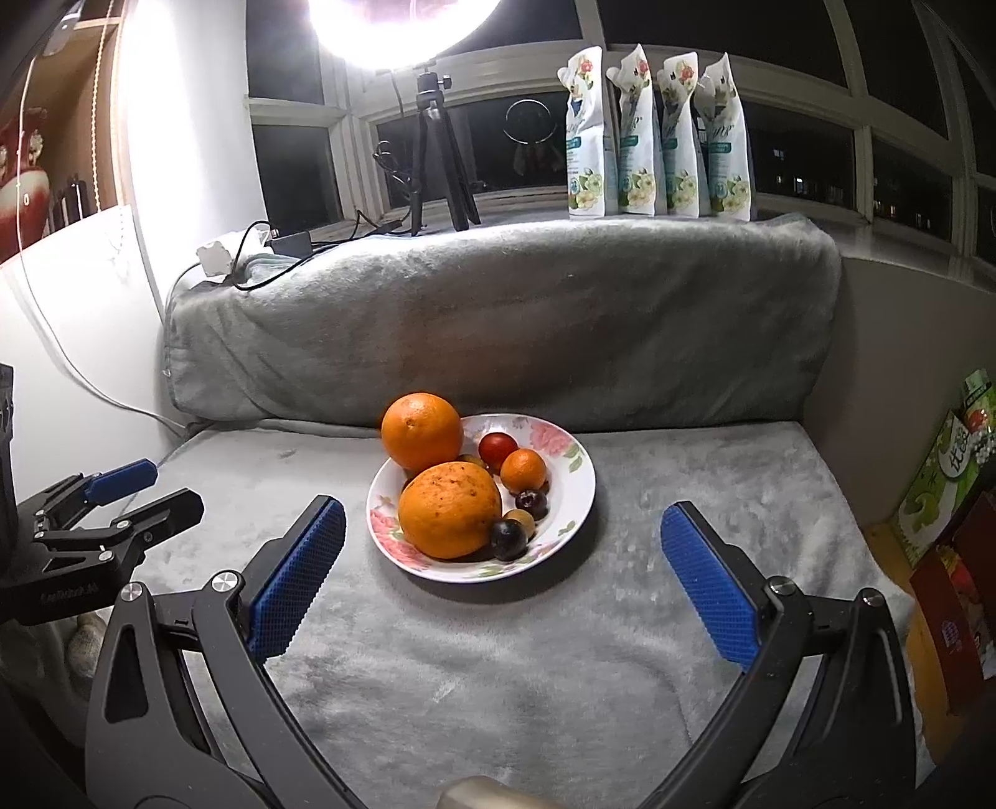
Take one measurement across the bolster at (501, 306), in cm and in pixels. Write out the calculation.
True size ~ 17.0 cm
Endpoints: (500, 226), (504, 411)
Apparent size = sqrt((504 - 500)**2 + (411 - 226)**2) = 185 px
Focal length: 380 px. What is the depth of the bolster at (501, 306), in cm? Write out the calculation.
Depth = focal length * true size / apparent size = 380 * 17.0 / 185 = 34.9 cm
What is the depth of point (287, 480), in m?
0.360
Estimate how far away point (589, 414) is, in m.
0.358
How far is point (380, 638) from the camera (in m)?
0.207
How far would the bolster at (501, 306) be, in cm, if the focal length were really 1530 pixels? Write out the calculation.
Depth = focal length * true size / apparent size = 1530 * 17.0 / 185 = 140.6 cm
